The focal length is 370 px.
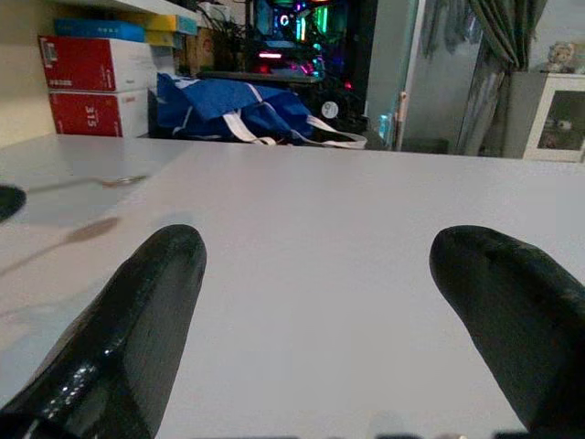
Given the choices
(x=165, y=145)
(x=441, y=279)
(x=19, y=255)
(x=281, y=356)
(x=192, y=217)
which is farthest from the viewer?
(x=165, y=145)

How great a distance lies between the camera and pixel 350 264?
1.074 ft

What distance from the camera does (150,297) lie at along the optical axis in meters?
0.067

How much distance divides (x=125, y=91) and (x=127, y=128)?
0.076 m

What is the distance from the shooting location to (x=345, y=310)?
266mm

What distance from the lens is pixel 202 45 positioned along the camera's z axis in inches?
43.54

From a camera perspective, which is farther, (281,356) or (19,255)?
(19,255)

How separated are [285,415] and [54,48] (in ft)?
2.740

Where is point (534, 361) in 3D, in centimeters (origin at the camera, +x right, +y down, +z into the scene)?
(4.5, 2.7, 6.9)

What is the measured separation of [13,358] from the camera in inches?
8.60

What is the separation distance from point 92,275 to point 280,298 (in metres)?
0.155

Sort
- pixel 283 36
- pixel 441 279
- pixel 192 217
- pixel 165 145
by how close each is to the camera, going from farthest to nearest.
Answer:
pixel 283 36 > pixel 165 145 > pixel 192 217 > pixel 441 279

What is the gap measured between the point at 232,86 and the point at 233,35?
0.556m

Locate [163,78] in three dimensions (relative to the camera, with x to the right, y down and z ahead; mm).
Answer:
(-295, -312, 832)

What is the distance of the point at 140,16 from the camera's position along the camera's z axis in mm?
827

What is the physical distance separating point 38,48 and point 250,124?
0.439 m

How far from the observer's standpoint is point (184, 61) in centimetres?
104.2

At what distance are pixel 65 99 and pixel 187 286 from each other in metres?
0.848

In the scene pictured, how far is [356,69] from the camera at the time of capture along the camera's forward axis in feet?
3.677

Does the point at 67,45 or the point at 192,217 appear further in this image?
the point at 67,45

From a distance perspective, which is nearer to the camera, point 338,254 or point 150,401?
point 150,401

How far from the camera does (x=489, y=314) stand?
8.2 centimetres

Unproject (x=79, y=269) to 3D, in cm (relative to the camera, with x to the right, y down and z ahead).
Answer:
(-18.0, 4.4, 30.8)
